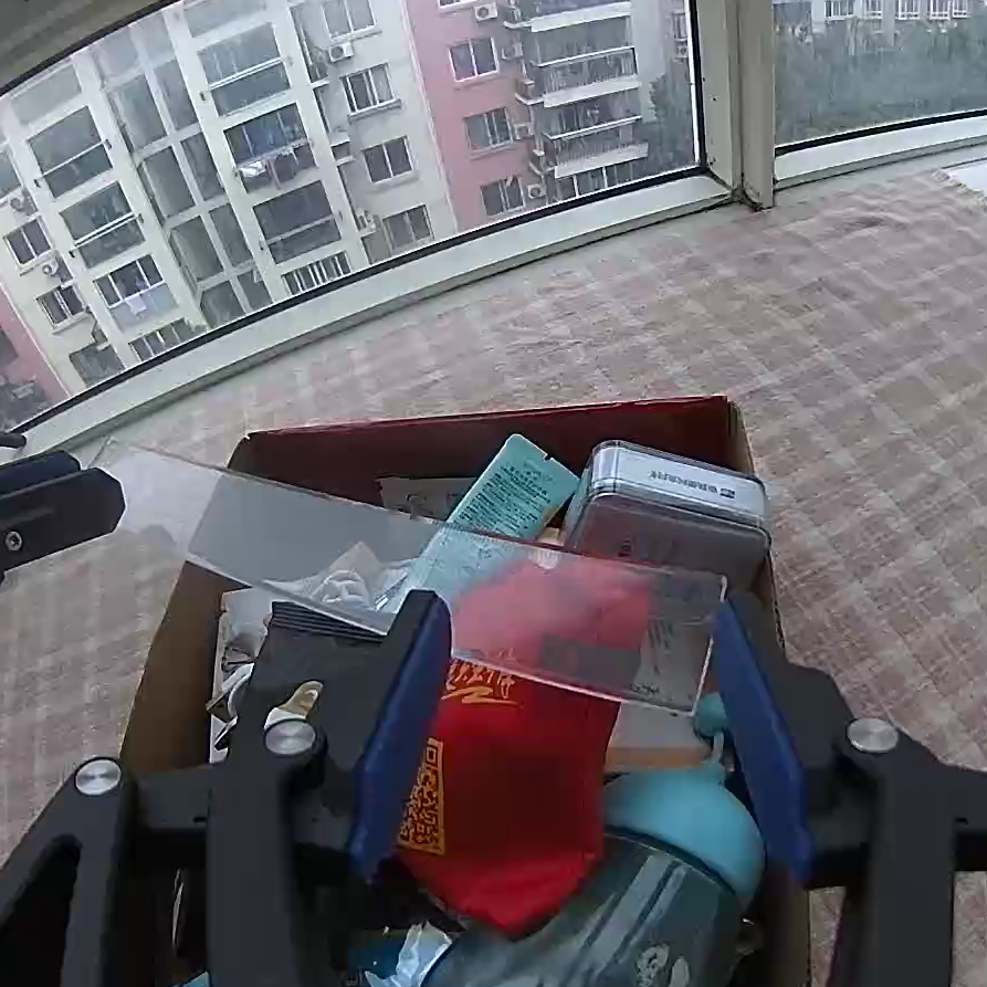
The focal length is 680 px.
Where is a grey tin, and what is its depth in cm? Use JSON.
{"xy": [667, 511], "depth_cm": 22.4}
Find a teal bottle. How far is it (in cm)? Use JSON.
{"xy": [590, 973], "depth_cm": 13.0}
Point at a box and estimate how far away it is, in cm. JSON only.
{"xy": [491, 421], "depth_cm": 31.1}
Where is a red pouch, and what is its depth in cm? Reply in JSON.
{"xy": [508, 787], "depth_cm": 16.1}
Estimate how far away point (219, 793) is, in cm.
6.2
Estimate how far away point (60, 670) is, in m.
0.331
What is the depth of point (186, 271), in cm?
49.6
